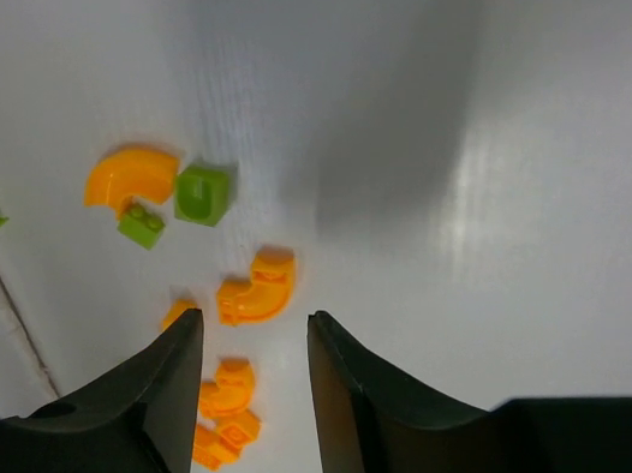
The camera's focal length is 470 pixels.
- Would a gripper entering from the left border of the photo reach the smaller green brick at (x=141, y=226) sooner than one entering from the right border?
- Yes
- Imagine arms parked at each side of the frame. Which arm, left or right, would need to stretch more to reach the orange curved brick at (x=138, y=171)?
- Right
